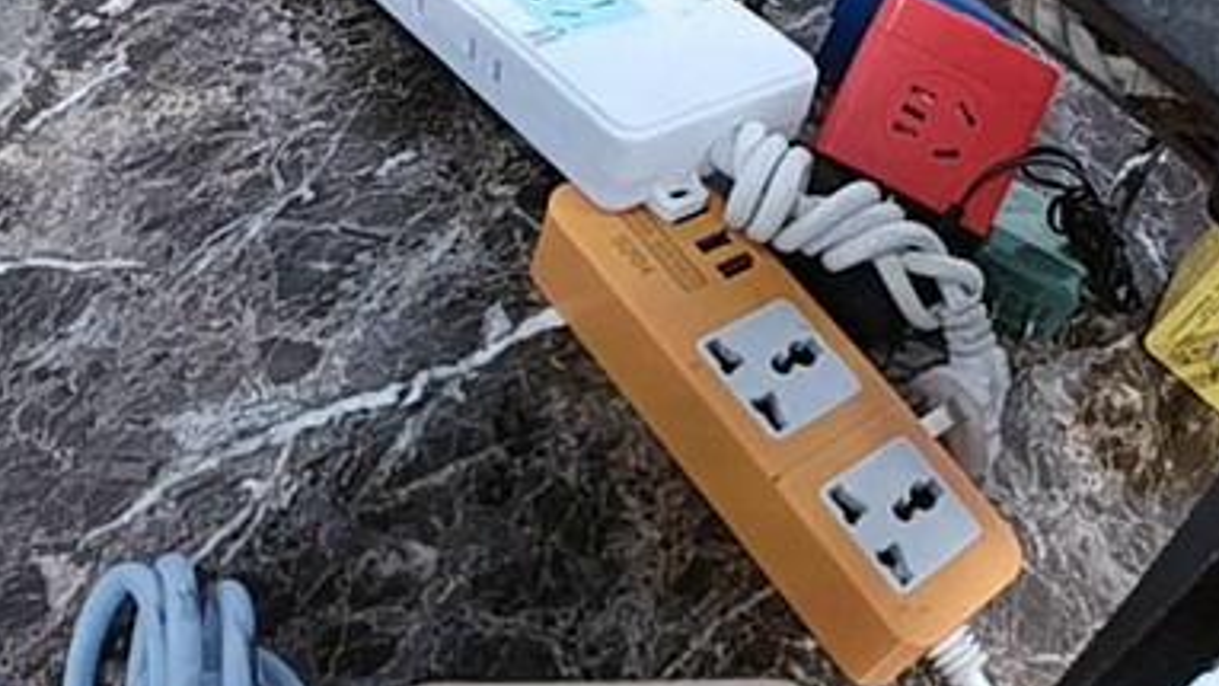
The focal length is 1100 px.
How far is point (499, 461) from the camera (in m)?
0.29
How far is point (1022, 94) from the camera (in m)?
0.30
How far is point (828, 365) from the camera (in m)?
0.28
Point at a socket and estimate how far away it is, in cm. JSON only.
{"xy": [684, 311], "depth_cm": 28.3}
